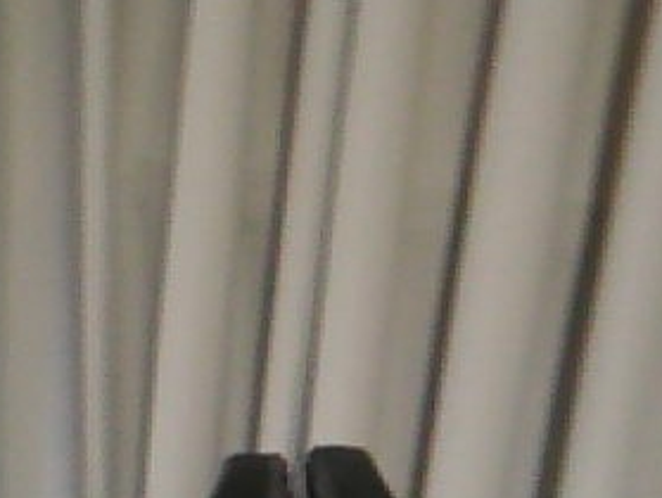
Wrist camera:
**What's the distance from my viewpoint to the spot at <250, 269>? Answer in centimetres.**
97.8 cm

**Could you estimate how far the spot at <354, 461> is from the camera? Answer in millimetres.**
111 mm

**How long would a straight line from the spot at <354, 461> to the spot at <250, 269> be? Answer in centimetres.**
87.0 cm

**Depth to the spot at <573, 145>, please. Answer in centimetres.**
91.6 cm

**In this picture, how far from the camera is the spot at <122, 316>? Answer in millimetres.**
975 mm

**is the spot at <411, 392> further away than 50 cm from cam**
Yes

